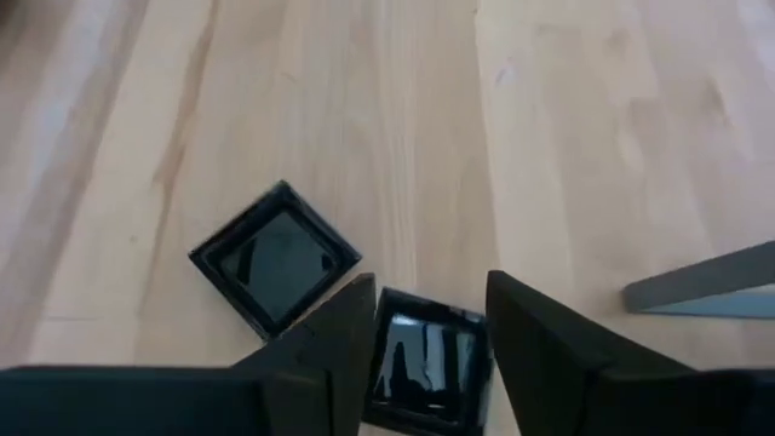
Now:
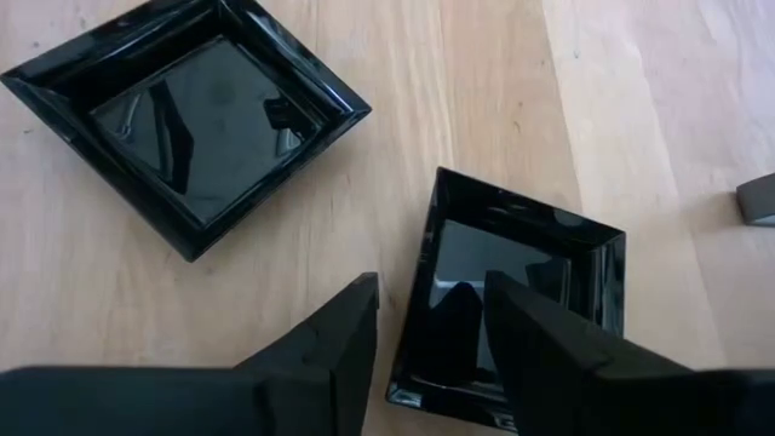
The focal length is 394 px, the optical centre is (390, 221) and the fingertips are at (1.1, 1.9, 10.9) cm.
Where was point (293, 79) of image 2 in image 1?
[320, 234]
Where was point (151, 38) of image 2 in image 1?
[251, 219]
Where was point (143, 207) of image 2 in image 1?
[245, 313]
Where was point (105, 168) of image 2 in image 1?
[228, 295]
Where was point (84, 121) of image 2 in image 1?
[217, 269]
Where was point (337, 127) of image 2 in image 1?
[344, 266]
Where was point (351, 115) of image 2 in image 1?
[351, 260]
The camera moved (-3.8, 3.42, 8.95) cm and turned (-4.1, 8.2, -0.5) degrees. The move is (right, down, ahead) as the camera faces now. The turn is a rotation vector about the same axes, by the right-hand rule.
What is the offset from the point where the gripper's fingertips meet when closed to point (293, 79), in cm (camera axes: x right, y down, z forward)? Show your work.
Match in image 1: (320, 234)
Lens distortion: small
Without the rotation = (320, 234) rotated by (4.1, -8.2, 0.5) degrees = (260, 205)
Parallax in y = 205 - 79 = 126 px
Pixels from centre = 205 - 221 = -16 px
Depth = (focal length * move down - pixels from centre * move ahead) / parallax = (394 * 3.42 - (-16) * 8.95) / 126 = (1347.48 - (-143.2)) / 126 = 1490.68 / 126 = 11.8 cm
Right of the camera = (x - centre x) * depth / focal length = (293 - 390) * 11.8 / 394 = -2.9 cm
Down from the camera = (y - centre y) * depth / focal length = (79 - 221) * 11.8 / 394 = -4.3 cm
From the fingertips = (right, down, depth) - fingertips = (-2.9, -4.3, 11.8) - (1.1, 1.9, 10.9) = (-4.0, -6.2, 0.9) cm
Would the fingertips close on that exact spot? no
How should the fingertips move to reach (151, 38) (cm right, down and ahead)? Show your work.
Match in image 1: (251, 219)
Lens distortion: small
Without the rotation = (251, 219) rotated by (4.1, -8.2, 0.5) degrees = (183, 188)
Parallax in y = 188 - 38 = 150 px
Pixels from centre = 188 - 221 = -33 px
Depth = (focal length * move down - pixels from centre * move ahead) / parallax = (394 * 3.42 - (-33) * 8.95) / 150 = (1347.48 - (-295.35)) / 150 = 1642.83 / 150 = 11.0 cm
Right of the camera = (x - centre x) * depth / focal length = (151 - 390) * 11.0 / 394 = -6.7 cm
Down from the camera = (y - centre y) * depth / focal length = (38 - 221) * 11.0 / 394 = -5.1 cm
From the fingertips = (right, down, depth) - fingertips = (-6.7, -5.1, 11.0) - (1.1, 1.9, 10.9) = (-7.8, -7.0, 0.1) cm
Would the fingertips close on that exact spot? no
